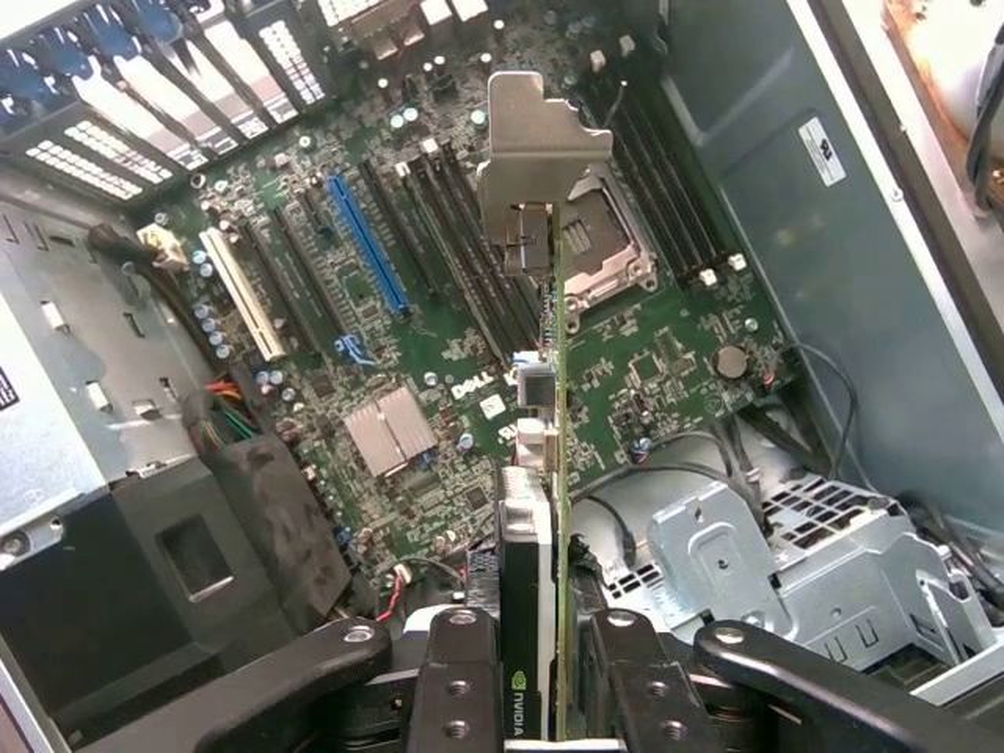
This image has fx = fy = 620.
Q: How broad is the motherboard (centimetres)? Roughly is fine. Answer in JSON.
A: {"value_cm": 30}
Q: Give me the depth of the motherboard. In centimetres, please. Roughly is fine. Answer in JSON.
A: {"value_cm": 38}
